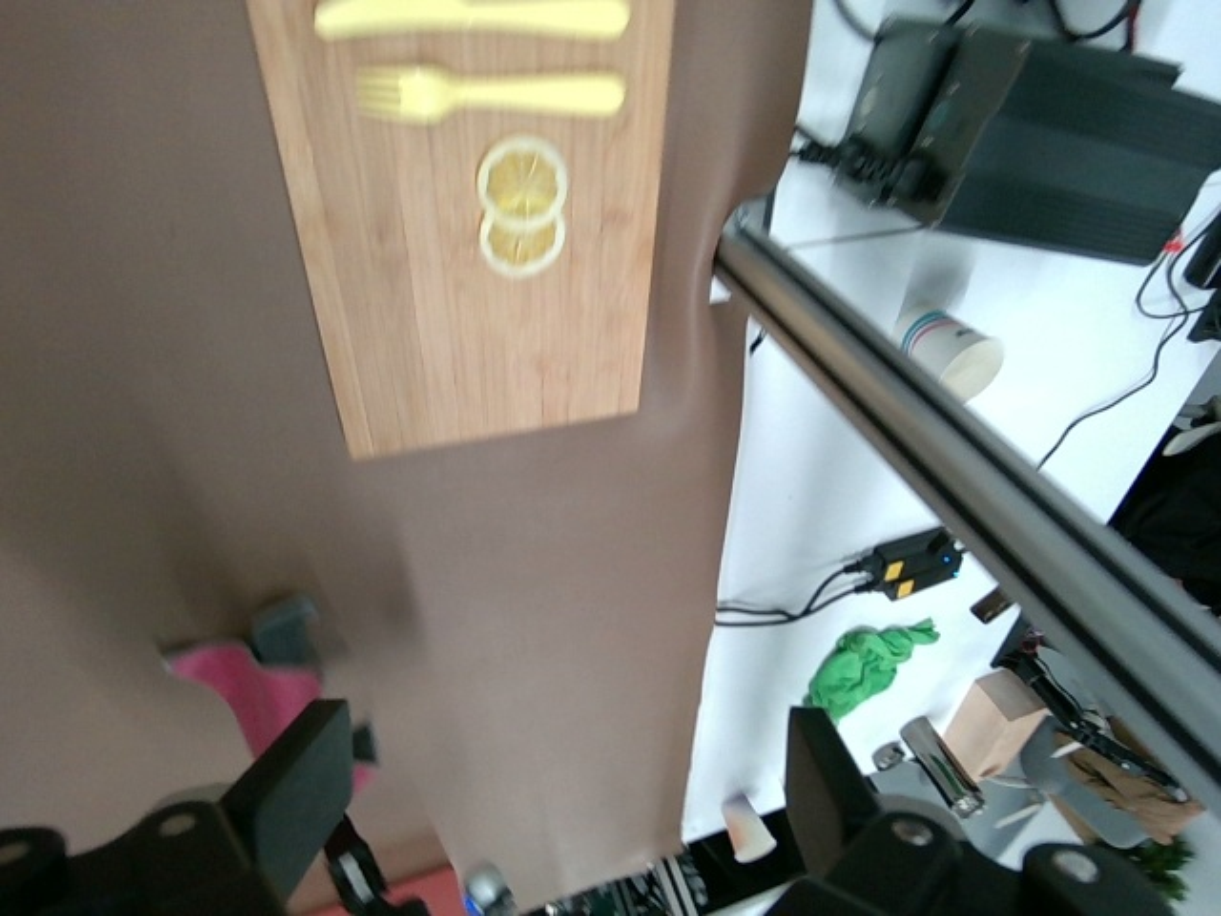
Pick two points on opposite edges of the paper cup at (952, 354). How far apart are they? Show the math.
True span ≈ 9.9 cm
Endpoints: (897, 324), (992, 377)
Span in pixels = sqrt((992 - 897)^2 + (377 - 324)^2) = 109 px
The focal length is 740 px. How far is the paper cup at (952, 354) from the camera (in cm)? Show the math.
Depth = focal length * true span / span in pixels = 740 * 9.9 / 109 = 67.2 cm
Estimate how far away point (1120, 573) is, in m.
0.31
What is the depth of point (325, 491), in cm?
58.9
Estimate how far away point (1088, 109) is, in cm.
49.8
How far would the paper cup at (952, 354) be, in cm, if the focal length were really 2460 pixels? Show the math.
Depth = focal length * true span / span in pixels = 2460 * 9.9 / 109 = 223.4 cm
